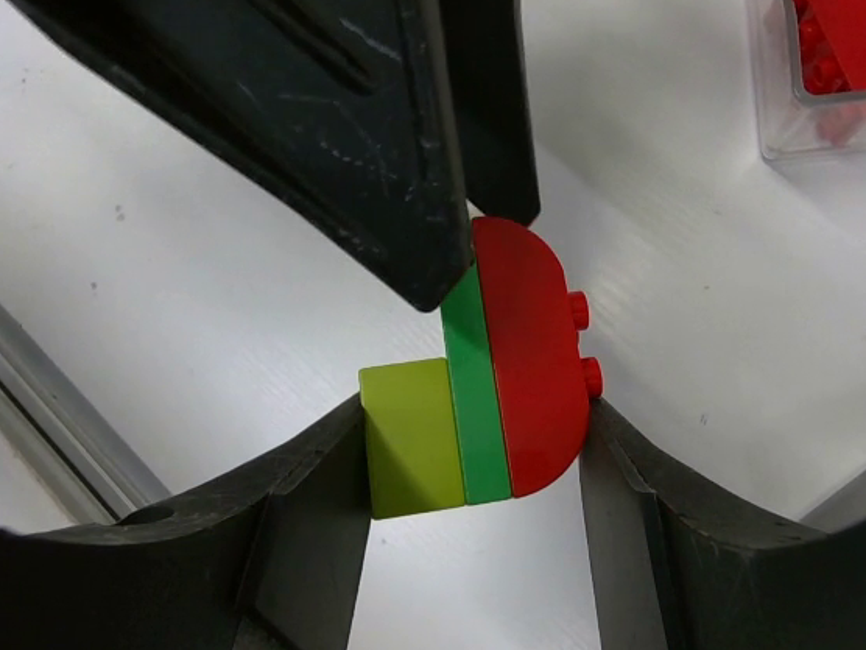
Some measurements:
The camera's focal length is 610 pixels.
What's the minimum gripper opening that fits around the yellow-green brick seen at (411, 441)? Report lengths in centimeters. Looks like 1.8 cm.
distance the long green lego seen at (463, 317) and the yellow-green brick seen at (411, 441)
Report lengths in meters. Around 0.029 m.
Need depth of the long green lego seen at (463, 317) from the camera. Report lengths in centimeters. About 13.3 cm from the camera.
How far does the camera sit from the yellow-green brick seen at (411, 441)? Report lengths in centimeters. The yellow-green brick seen at (411, 441) sits about 12.7 cm away.
